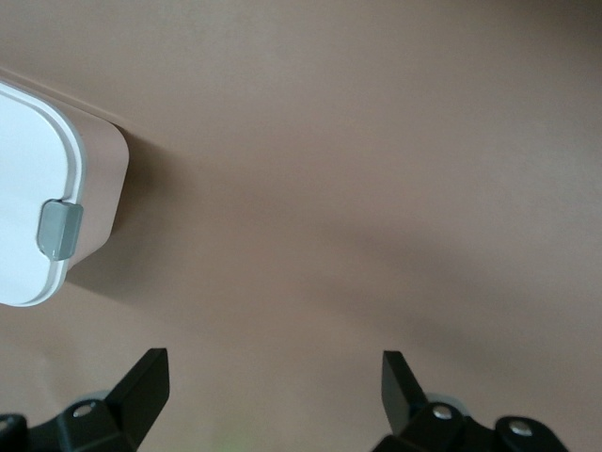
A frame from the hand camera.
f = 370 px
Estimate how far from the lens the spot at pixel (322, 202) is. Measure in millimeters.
The depth is 499 mm.

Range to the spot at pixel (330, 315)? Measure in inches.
Depth: 21.4 in.

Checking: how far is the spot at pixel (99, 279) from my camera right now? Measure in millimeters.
Looks like 561 mm.

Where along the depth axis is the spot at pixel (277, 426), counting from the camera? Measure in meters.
About 0.607 m from the camera.

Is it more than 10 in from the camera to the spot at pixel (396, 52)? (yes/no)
Yes

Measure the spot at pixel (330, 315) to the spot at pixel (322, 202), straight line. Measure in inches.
Estimated: 6.8 in.

